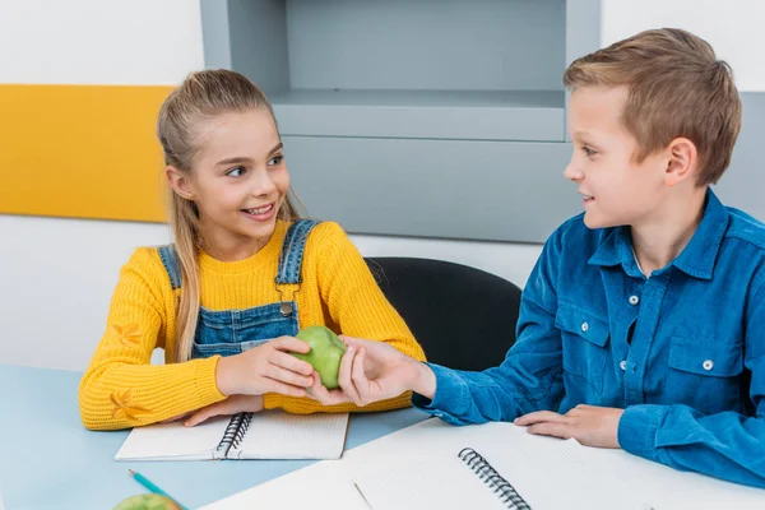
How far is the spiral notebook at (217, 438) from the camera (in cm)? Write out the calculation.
Opposite edges: (127, 437), (346, 434)
Actual size ~ 28.9 cm
Size in pixels = sqrt((346 - 127)**2 + (437 - 434)**2) = 219 px
Focal length ~ 910 px
Distance from the camera = focal length * actual size / size in pixels = 910 * 28.9 / 219 = 120.1 cm
